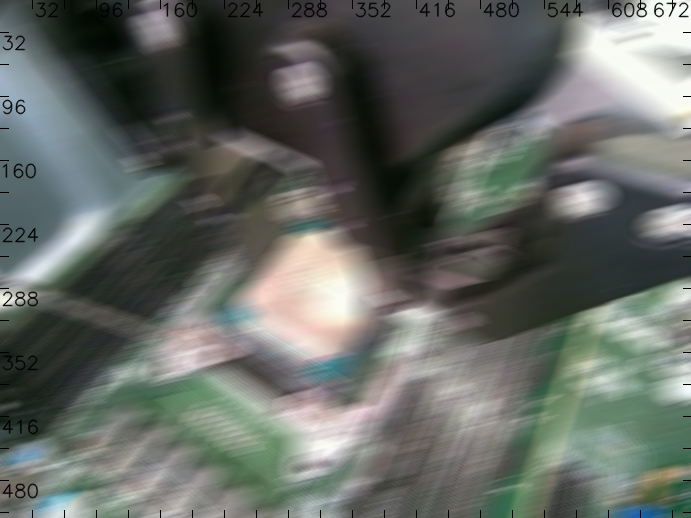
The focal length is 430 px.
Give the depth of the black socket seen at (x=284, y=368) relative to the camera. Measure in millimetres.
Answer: 140
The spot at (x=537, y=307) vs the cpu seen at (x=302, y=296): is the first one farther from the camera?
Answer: No.
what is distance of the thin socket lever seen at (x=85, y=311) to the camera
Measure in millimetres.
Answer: 109
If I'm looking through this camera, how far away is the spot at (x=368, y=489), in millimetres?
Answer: 122
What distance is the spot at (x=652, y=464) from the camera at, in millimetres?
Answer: 129
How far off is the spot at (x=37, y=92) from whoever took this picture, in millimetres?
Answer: 130
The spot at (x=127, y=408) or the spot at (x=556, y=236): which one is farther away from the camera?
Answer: spot at (x=127, y=408)
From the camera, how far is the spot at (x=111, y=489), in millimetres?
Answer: 121
